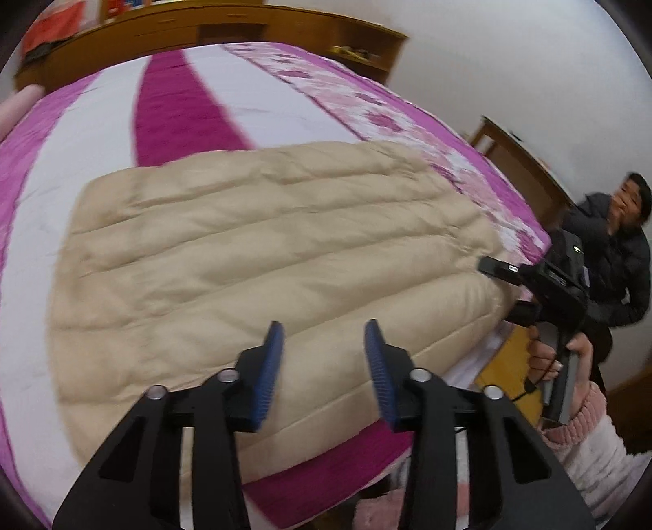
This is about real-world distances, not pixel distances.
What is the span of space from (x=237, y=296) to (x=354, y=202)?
0.132m

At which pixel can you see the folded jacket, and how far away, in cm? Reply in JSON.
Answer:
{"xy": [261, 261], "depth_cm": 17.0}

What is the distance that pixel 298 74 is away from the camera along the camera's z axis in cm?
58.3

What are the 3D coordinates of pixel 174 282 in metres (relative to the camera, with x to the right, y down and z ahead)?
(-0.099, 0.010, 0.146)

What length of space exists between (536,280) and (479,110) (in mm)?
1618

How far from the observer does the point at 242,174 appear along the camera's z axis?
0.699 ft

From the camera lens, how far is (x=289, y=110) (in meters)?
0.410

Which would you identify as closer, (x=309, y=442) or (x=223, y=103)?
(x=309, y=442)

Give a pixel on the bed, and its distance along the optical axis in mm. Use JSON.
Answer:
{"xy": [171, 102], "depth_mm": 364}

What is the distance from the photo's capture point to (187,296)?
14.7 cm

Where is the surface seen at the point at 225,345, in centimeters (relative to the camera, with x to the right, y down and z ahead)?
(-5.7, 4.4, 13.1)

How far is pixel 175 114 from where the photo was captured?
0.339 metres

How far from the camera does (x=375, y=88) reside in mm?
679

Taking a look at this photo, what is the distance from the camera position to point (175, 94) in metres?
0.387

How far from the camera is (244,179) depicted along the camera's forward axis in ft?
0.695

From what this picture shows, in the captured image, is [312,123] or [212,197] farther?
[312,123]

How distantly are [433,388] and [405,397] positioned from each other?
0.010m

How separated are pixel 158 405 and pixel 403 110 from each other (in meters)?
0.773

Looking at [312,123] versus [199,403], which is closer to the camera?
[199,403]
